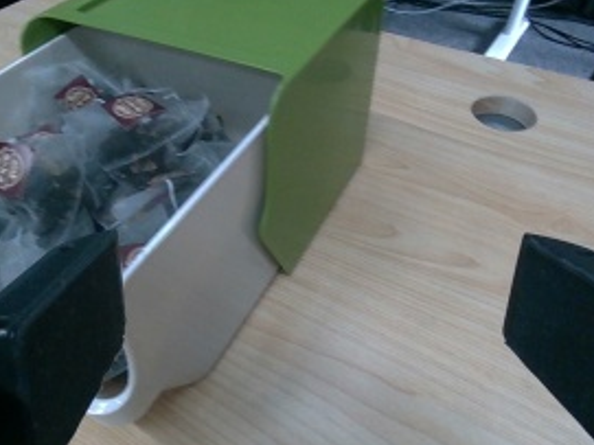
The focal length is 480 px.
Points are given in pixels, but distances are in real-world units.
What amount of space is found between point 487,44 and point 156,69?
1.731 m

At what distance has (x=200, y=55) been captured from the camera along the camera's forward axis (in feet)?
0.671

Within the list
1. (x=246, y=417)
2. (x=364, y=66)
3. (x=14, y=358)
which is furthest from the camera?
(x=364, y=66)

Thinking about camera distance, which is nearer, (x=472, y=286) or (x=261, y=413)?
(x=261, y=413)

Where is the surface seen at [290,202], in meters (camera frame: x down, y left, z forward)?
(-0.010, 0.004, 0.237)

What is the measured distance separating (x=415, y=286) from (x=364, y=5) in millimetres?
153

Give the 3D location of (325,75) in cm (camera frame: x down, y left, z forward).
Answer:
(-6.7, -1.3, 22.2)

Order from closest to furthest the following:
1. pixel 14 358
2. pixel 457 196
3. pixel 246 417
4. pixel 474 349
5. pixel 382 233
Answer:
pixel 14 358 → pixel 246 417 → pixel 474 349 → pixel 382 233 → pixel 457 196

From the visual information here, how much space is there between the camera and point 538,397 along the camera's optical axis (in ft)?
0.768

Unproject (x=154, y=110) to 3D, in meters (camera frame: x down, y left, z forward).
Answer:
(-0.045, 0.058, 0.190)

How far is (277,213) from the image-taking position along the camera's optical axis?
8.87 inches

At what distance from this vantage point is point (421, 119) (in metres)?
0.392

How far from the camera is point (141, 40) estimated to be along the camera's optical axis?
223 millimetres

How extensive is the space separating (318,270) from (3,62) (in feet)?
1.297

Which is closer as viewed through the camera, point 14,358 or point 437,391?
point 14,358

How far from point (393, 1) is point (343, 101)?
192.9 centimetres

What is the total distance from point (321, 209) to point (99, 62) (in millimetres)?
150

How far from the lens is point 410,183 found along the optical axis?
339mm

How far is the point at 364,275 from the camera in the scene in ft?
0.929

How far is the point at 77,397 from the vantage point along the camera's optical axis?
0.073 metres

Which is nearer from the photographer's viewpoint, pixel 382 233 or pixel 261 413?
pixel 261 413

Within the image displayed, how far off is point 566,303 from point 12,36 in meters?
0.581

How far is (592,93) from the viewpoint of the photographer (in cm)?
41.8
